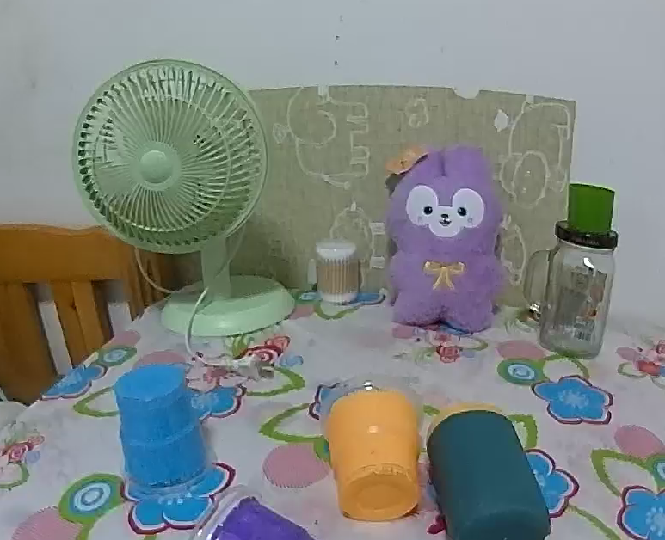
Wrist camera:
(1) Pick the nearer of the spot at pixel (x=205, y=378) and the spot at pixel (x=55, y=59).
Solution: spot at pixel (x=205, y=378)
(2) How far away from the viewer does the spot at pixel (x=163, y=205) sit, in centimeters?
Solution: 53.9
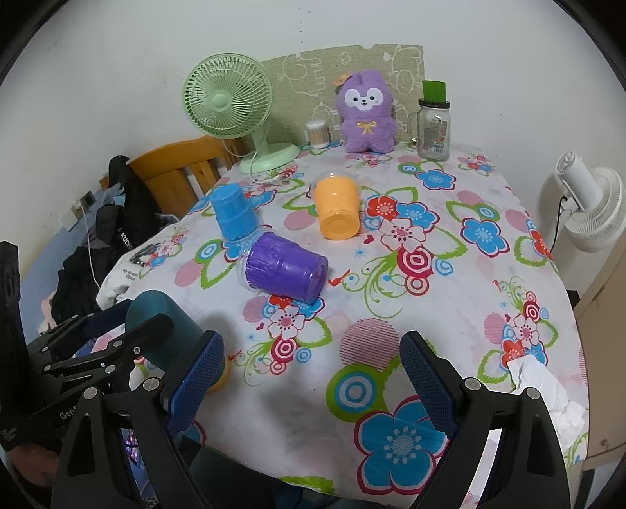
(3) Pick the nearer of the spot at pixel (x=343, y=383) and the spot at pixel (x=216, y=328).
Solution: spot at pixel (x=343, y=383)
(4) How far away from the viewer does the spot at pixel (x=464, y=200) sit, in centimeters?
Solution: 34.5
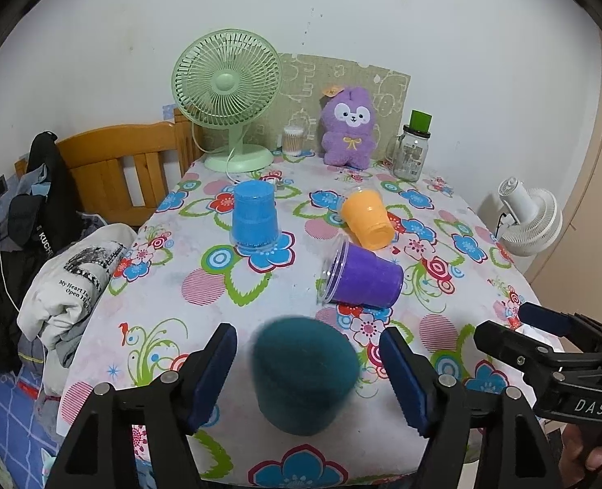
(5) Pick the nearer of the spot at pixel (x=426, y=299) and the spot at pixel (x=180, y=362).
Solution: spot at pixel (x=180, y=362)
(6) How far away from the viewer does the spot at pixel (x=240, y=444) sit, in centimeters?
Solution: 15.5
